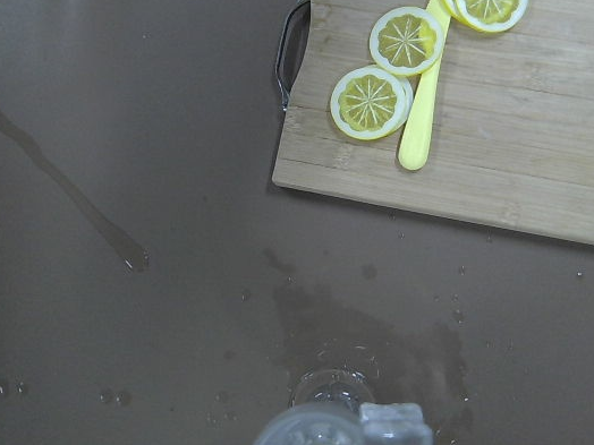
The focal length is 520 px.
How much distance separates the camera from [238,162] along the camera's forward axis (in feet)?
1.444

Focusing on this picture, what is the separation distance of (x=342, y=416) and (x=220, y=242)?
0.207 metres

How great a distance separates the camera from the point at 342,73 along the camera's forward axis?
41.8cm

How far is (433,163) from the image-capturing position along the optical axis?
402 millimetres

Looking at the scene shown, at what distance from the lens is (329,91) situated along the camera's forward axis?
1.372ft

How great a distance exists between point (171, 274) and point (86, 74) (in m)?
0.196

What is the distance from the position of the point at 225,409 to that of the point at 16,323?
192 mm

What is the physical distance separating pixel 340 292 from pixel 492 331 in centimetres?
12.0

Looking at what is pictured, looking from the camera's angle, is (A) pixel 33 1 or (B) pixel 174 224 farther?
(A) pixel 33 1

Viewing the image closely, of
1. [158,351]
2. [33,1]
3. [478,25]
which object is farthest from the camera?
[33,1]

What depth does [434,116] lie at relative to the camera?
40.6cm

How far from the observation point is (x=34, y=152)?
0.466 m

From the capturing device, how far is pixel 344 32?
16.60 inches

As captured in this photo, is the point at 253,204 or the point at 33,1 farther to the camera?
the point at 33,1

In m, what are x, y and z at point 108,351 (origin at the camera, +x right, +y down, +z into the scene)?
(-0.154, 0.105, 0.439)

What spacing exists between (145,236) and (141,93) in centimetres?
12.5

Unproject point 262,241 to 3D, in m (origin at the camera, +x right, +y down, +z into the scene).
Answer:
(-0.028, 0.016, 0.431)

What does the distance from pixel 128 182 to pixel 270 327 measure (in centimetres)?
17.2

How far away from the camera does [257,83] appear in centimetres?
44.4

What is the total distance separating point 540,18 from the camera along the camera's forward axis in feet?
1.319

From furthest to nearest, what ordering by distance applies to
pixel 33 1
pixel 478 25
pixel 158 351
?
pixel 33 1, pixel 158 351, pixel 478 25

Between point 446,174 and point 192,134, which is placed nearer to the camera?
point 446,174

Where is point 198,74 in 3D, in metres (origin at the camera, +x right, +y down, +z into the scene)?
(-0.085, -0.129, 0.453)
